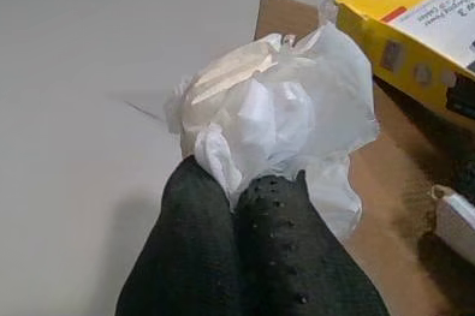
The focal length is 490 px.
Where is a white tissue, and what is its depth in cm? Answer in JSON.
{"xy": [273, 109], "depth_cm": 9.5}
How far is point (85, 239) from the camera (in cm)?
20.9
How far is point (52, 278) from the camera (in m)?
0.191
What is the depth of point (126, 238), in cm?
21.2
